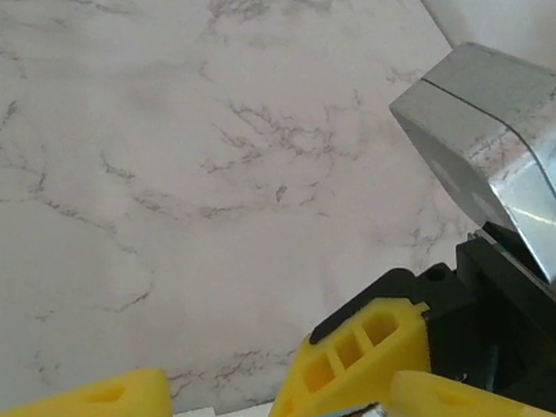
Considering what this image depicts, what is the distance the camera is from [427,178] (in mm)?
438

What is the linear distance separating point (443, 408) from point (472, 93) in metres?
0.062

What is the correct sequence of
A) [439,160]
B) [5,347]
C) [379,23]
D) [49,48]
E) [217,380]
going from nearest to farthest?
1. [439,160]
2. [5,347]
3. [217,380]
4. [49,48]
5. [379,23]

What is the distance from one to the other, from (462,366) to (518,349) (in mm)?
20

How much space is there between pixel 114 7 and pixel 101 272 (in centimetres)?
16.0

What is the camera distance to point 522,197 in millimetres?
94

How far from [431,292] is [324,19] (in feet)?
1.150

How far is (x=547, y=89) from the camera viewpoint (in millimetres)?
92

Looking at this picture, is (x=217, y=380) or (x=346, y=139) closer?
(x=217, y=380)

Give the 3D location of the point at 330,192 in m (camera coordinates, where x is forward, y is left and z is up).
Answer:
(0.342, -0.035, 0.010)

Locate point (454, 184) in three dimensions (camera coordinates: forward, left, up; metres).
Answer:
(0.119, -0.040, 0.005)

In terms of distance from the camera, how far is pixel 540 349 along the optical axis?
12.8 cm

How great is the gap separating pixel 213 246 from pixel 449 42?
523 mm

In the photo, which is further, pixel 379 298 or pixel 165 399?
pixel 379 298

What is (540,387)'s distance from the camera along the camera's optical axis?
0.372 feet

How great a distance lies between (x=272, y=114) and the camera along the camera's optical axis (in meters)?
0.341

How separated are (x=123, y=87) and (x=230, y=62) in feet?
0.293

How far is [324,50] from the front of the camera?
0.424 meters

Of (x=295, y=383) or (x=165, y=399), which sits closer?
(x=165, y=399)

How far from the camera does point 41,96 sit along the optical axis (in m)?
0.236

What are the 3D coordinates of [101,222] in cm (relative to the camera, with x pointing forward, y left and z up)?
(22.5, 7.7, -0.6)

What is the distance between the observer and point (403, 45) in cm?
53.7

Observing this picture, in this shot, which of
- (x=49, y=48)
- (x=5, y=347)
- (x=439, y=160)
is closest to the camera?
(x=439, y=160)
